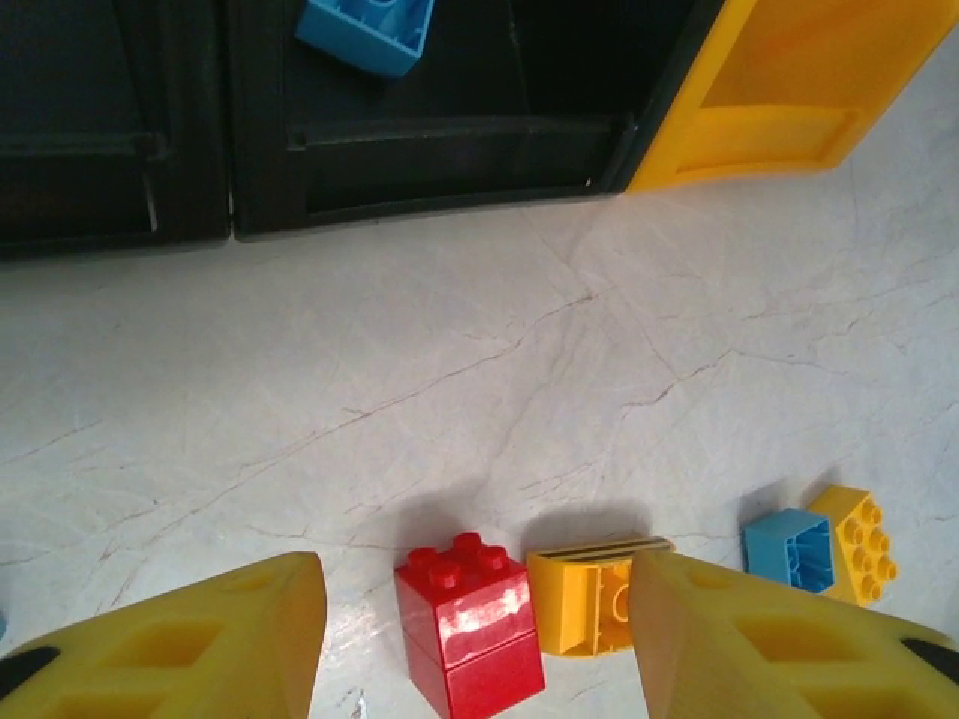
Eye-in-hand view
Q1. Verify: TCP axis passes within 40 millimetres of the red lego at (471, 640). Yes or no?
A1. no

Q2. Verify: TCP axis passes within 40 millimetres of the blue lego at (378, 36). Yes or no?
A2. no

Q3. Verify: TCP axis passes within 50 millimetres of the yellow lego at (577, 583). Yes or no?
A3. no

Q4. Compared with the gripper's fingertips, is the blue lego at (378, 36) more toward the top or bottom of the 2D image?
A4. top

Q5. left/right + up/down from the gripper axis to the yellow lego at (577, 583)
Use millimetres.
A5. right by 35 / down by 80

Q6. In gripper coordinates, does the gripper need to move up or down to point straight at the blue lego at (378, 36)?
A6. up

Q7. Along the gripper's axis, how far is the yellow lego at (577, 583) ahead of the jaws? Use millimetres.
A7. 76

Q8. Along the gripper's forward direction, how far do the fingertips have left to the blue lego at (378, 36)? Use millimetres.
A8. 107

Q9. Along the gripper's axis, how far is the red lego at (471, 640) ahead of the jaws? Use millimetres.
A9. 45

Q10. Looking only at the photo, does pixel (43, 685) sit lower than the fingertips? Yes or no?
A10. yes

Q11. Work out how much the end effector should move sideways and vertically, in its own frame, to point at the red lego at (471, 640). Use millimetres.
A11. left by 1 / down by 70

